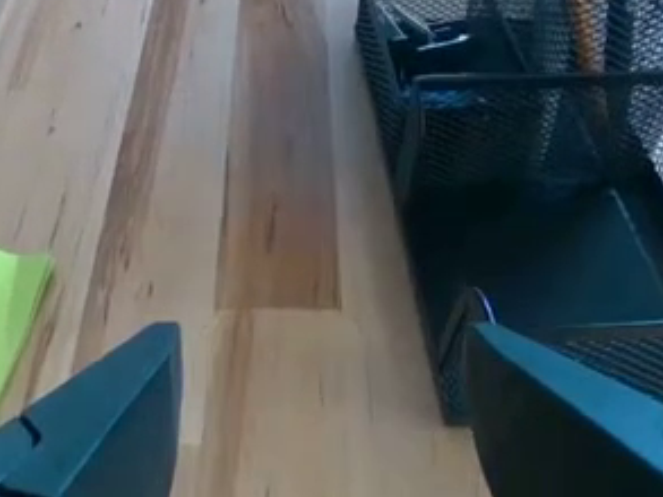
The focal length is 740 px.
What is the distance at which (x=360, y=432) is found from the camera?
0.222 m

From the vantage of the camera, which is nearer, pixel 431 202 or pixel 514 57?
pixel 431 202

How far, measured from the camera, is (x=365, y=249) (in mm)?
268

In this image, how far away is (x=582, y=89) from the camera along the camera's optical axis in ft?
0.900

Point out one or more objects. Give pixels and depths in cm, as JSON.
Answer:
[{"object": "organizer", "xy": [578, 215], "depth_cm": 28.6}]

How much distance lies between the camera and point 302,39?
346 millimetres

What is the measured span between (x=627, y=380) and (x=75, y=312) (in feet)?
0.564

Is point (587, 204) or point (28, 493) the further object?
point (587, 204)

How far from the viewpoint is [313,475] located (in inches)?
8.35

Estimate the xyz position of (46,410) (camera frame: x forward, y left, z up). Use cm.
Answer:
(7.3, 2.9, -1.6)

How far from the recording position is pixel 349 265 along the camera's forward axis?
26.2cm

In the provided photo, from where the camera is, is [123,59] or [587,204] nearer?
[587,204]

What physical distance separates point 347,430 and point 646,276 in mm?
124

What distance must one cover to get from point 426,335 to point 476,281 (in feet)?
0.099

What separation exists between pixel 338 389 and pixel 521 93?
0.406ft

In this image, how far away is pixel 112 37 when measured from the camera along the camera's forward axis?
1.105 feet

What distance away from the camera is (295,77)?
1.072ft

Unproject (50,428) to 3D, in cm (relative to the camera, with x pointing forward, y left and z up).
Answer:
(6.9, 2.7, -1.7)
